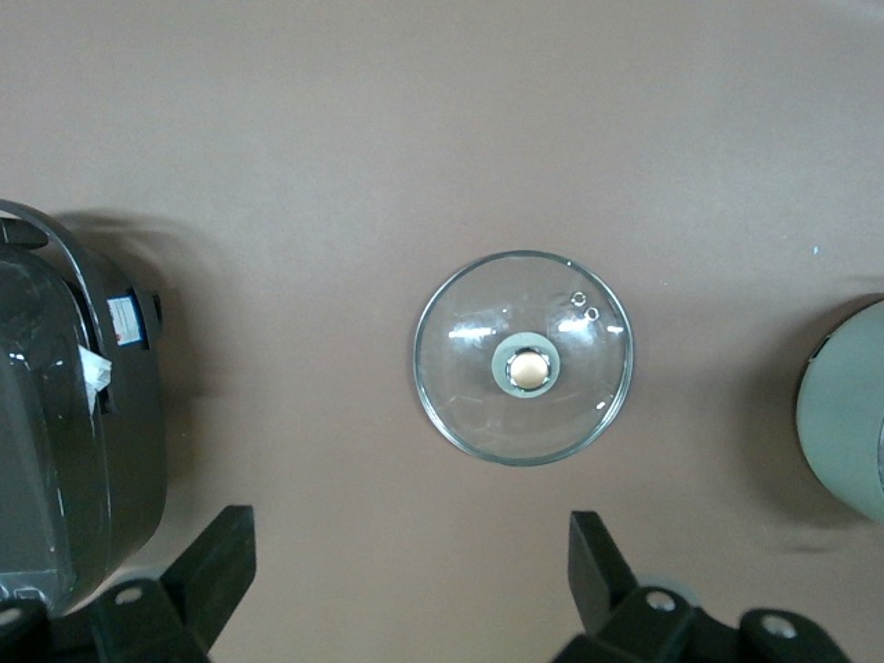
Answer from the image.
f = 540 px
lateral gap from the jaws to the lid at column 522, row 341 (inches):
right 3
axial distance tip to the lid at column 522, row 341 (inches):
15
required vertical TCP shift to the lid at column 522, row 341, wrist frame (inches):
up 1
